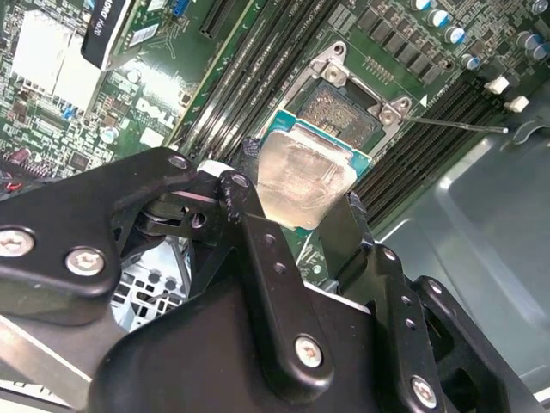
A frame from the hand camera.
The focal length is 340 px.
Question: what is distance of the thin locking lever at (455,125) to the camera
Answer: Close to 22.3 centimeters.

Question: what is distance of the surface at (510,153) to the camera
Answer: Close to 21.4 centimeters.

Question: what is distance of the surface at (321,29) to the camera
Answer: Close to 19.3 centimeters.

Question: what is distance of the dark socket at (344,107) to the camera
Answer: Close to 21.6 centimeters.

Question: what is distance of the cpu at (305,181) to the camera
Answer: Close to 14.5 centimeters.

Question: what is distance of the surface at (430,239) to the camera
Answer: Close to 23.2 centimeters.

